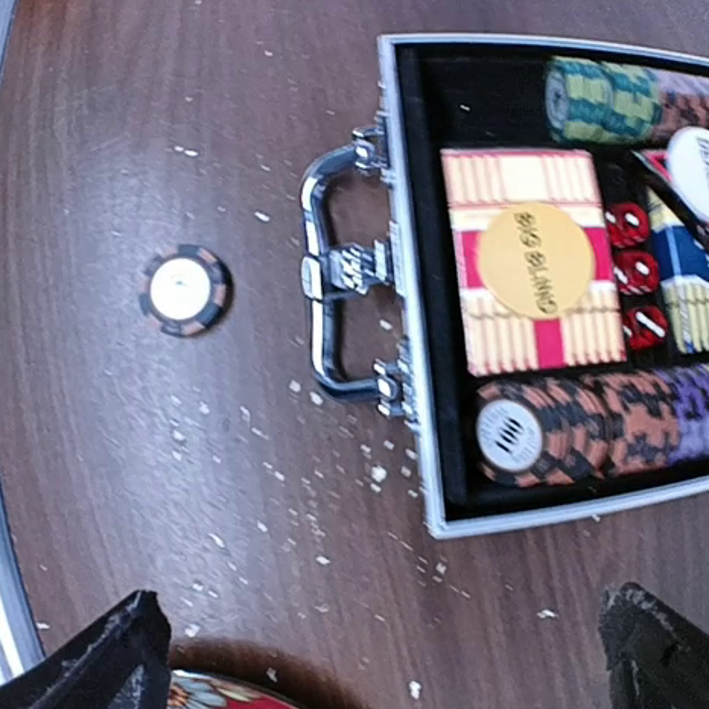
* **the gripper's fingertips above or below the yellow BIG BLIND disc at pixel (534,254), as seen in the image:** below
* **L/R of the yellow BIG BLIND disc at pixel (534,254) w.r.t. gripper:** right
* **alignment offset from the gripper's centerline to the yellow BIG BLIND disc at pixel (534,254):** right 5.7 cm / up 4.4 cm
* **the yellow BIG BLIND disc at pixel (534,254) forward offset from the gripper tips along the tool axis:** 12.5 cm
